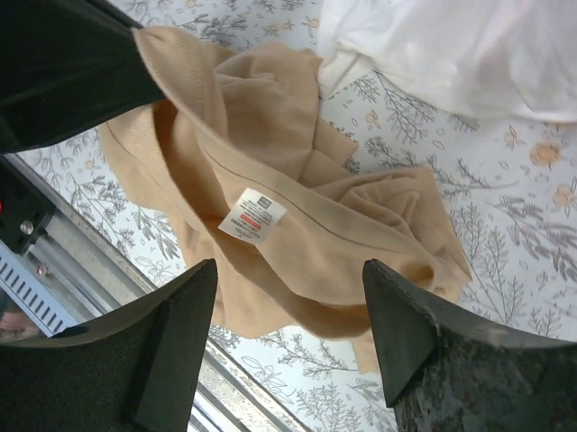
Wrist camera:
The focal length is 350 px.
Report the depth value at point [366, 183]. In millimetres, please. Point [366, 183] sits about 294 mm away.
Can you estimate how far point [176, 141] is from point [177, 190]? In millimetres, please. approx 26 mm
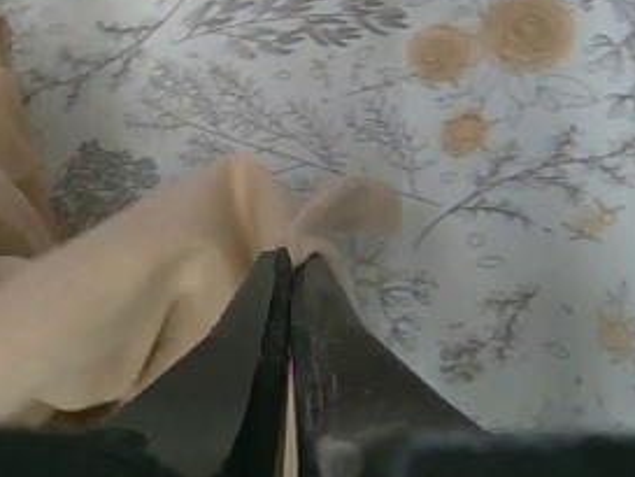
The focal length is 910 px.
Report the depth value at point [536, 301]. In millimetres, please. Point [536, 301] sits about 395 mm away.
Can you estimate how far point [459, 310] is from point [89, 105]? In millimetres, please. approx 206 mm
